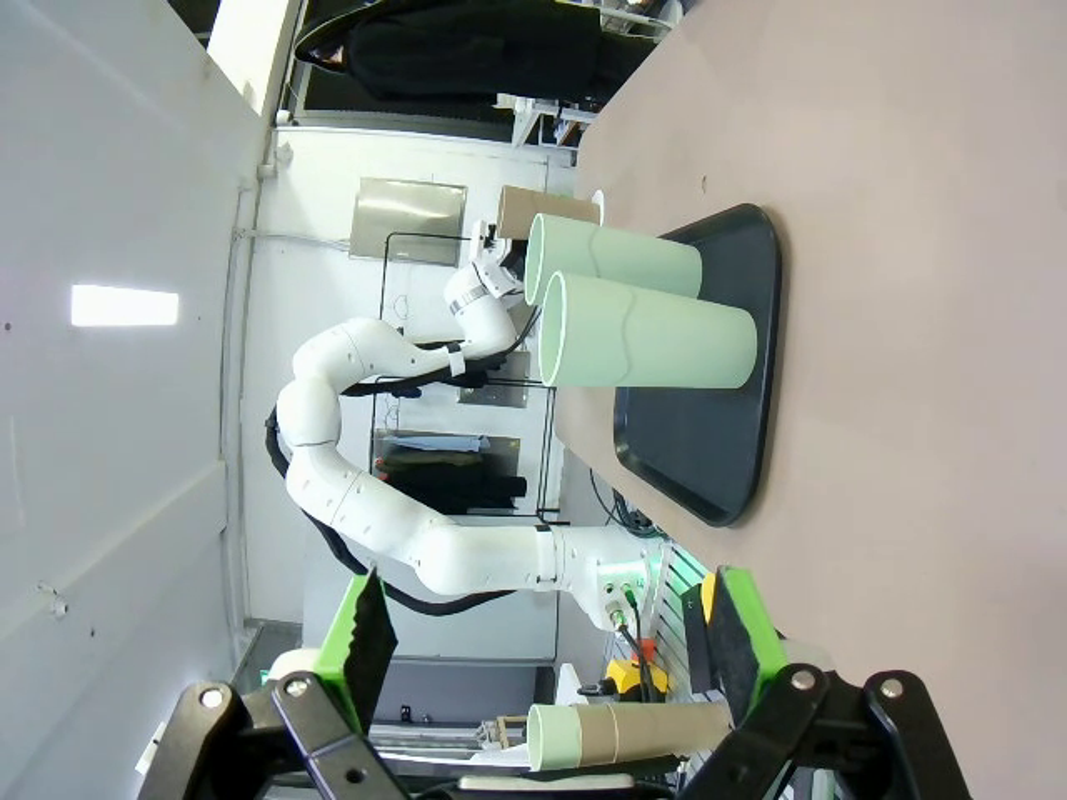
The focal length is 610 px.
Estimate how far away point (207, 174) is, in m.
3.07
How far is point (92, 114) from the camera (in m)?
1.76
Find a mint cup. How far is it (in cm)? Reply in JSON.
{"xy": [609, 334], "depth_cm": 41.6}
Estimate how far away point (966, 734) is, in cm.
20.8
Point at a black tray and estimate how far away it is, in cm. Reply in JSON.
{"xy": [691, 442], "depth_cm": 55.9}
